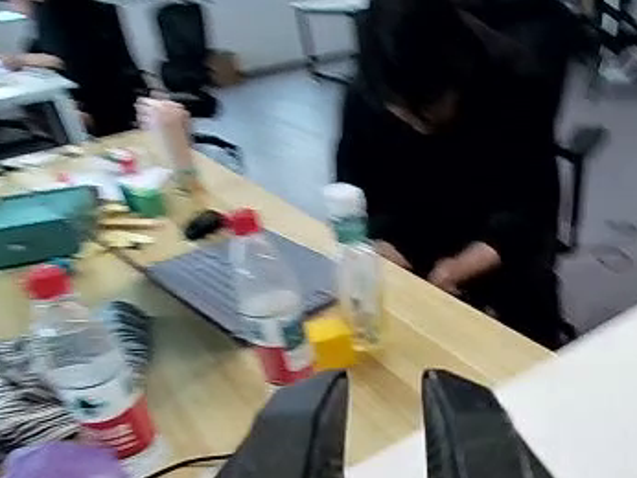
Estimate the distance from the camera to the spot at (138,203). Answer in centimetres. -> about 124.0 cm
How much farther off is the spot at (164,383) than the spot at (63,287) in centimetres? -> about 18.7 cm
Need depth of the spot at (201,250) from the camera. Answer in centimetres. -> about 100.5 cm
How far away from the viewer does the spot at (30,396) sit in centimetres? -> about 62.6 cm
